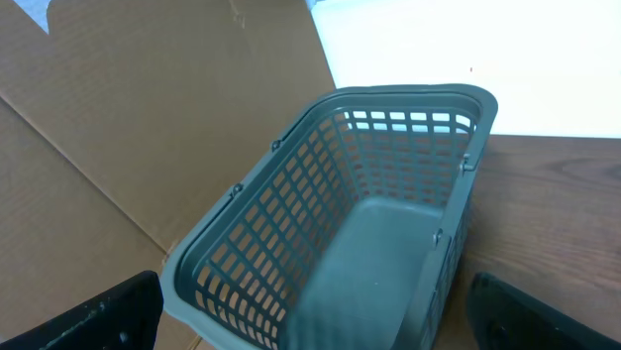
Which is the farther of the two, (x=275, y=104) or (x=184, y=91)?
(x=275, y=104)

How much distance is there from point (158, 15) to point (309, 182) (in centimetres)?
35.2

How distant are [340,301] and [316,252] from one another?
3.90 inches

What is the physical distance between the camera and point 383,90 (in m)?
0.519

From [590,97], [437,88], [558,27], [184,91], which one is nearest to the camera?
[437,88]

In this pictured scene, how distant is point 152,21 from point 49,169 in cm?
25.0

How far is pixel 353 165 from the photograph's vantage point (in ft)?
2.131

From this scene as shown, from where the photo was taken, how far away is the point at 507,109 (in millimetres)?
701

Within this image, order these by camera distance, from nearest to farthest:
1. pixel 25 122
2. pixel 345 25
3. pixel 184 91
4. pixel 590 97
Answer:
1. pixel 25 122
2. pixel 184 91
3. pixel 590 97
4. pixel 345 25

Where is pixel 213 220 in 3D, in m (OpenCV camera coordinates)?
(-0.126, 0.059, 0.418)

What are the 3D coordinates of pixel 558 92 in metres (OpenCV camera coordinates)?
(0.491, -0.163, 0.631)

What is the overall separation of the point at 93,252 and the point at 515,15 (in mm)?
802

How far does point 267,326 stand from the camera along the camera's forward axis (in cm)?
52.8

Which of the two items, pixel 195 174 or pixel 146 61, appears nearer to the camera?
pixel 146 61

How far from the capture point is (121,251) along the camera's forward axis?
0.477 metres

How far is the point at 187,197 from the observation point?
55.4 centimetres

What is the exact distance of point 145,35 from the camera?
1.535 ft

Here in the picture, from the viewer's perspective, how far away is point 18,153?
1.224 ft

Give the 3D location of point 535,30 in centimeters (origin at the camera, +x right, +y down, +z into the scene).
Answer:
(41.2, -26.6, 58.4)

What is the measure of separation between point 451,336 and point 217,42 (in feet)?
2.000

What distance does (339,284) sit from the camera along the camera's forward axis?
0.586 m

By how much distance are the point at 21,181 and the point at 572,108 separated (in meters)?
0.916
